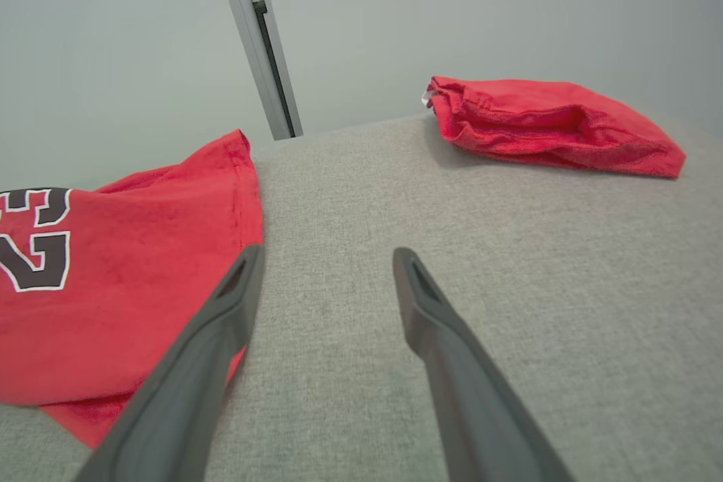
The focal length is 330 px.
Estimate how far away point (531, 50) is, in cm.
55.9
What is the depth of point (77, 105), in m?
0.628
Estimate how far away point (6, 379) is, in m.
0.161
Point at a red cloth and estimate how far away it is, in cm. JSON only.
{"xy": [519, 121], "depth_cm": 22.4}
